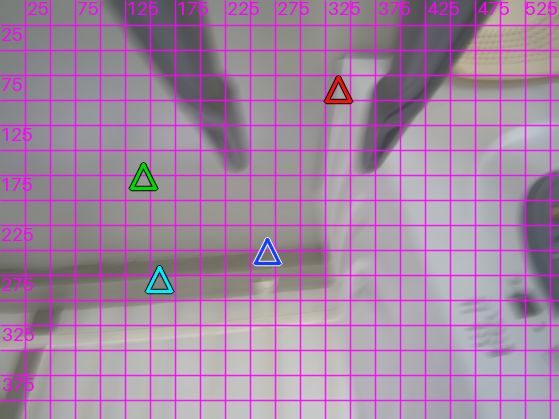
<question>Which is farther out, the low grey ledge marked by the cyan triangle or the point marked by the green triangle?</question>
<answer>low grey ledge marked by the cyan triangle</answer>
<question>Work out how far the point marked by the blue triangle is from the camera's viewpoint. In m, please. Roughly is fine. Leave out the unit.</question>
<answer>1.08</answer>
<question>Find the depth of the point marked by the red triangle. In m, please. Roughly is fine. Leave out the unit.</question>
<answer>0.50</answer>
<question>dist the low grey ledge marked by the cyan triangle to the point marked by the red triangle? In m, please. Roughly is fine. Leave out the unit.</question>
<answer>0.88</answer>
